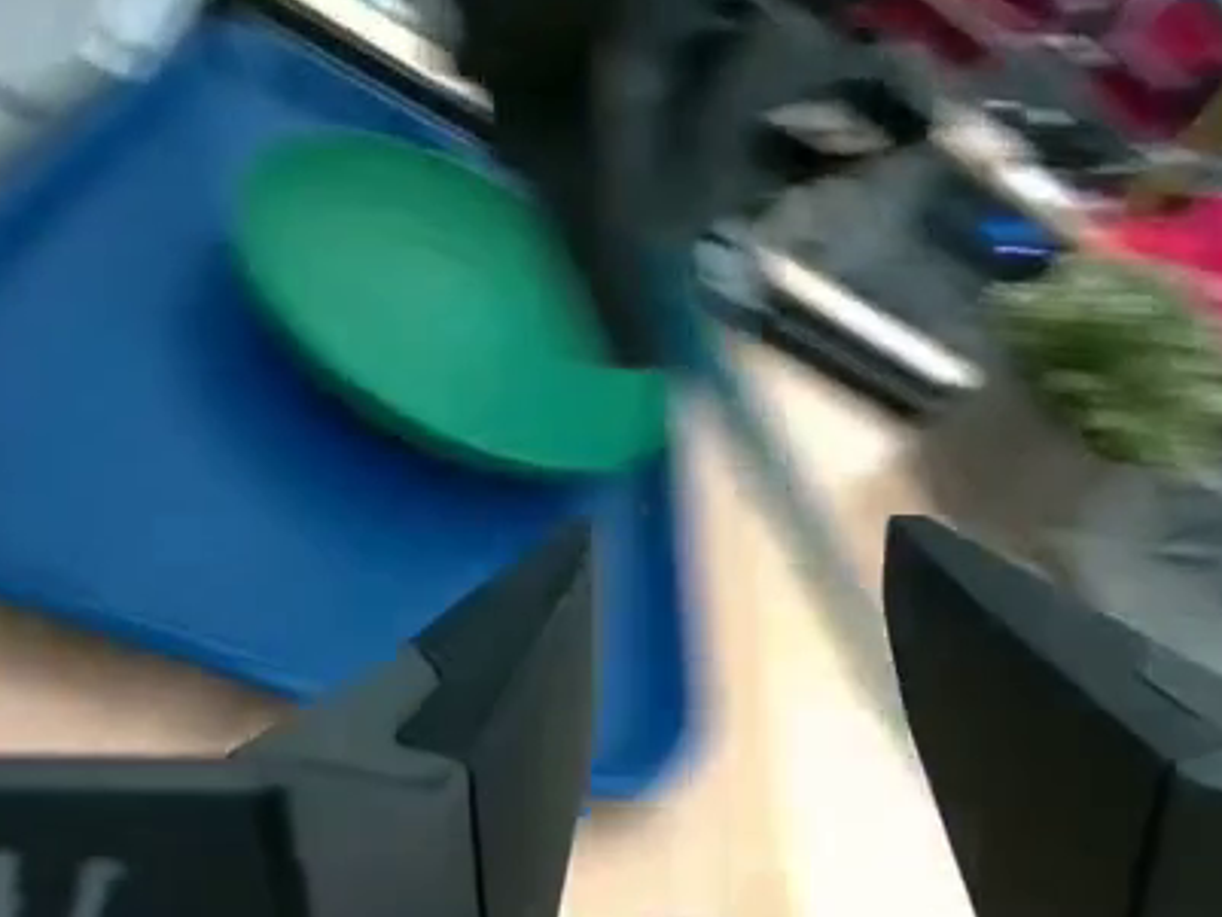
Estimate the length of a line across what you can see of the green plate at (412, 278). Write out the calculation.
True span: about 24.1 cm
Opposite edges: (290, 141), (590, 470)
Span in the image = sqrt((590 - 290)^2 + (470 - 141)^2) = 445 px
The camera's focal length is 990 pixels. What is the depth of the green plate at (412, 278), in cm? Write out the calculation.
Depth = focal length * true span / span in the image = 990 * 24.1 / 445 = 53.6 cm
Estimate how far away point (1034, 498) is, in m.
0.69
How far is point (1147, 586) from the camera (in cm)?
321.6
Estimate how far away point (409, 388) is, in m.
0.48
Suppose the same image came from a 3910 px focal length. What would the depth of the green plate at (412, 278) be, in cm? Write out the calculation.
Depth = focal length * true span / span in the image = 3910 * 24.1 / 445 = 211.8 cm
